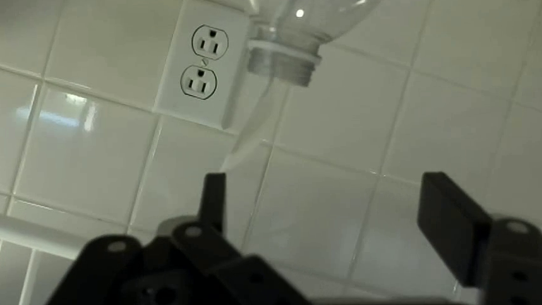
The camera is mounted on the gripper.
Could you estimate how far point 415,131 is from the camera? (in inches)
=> I'd say 18.4 inches.
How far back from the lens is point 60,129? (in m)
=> The depth is 0.417 meters.
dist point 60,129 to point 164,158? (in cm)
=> Around 9.9 centimeters, point to point.
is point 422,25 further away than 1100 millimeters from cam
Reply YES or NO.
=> NO.
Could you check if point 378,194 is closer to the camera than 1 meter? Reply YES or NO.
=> YES.
